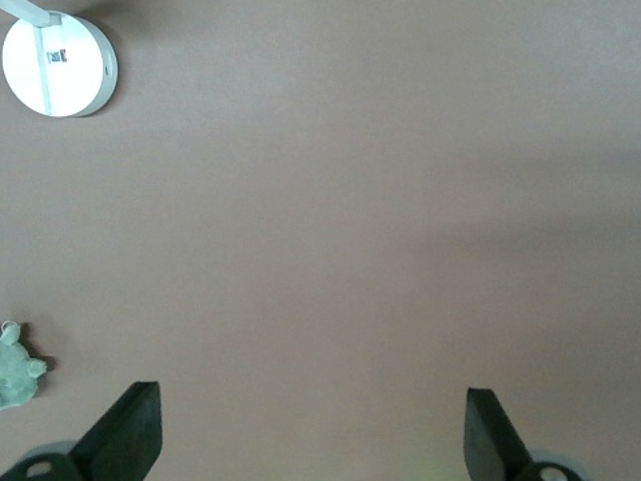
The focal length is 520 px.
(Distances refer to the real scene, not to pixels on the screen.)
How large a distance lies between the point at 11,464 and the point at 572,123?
2.930 ft

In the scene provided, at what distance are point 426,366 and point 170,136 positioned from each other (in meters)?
0.440

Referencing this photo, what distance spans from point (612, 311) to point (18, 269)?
77.5 centimetres

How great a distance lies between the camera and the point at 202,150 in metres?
0.639

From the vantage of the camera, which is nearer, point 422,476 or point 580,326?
point 580,326

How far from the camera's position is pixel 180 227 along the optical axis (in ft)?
2.184

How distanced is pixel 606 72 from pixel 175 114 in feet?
1.684

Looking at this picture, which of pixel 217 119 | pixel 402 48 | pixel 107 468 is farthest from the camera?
pixel 217 119

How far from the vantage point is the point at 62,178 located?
26.08 inches

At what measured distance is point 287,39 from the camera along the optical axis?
1.961 ft

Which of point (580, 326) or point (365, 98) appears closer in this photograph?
point (365, 98)

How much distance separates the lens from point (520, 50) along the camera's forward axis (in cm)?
57.8

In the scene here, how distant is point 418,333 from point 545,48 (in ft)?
1.247

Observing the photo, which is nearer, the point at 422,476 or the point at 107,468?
the point at 107,468

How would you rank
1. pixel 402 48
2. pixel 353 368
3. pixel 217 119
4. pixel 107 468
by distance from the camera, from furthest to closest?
pixel 353 368, pixel 217 119, pixel 402 48, pixel 107 468

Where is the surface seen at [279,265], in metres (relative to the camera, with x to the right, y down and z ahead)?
(-0.051, 0.031, 0.667)

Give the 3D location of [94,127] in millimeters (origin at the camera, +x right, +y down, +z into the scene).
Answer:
(-277, -139, 643)

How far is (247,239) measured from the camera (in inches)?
26.08

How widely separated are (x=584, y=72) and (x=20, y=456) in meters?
0.913

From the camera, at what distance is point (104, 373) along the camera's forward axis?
0.727m

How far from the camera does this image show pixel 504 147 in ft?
1.992

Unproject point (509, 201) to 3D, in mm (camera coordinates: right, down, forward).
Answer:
(232, -49, 623)

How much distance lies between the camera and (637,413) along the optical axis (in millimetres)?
677
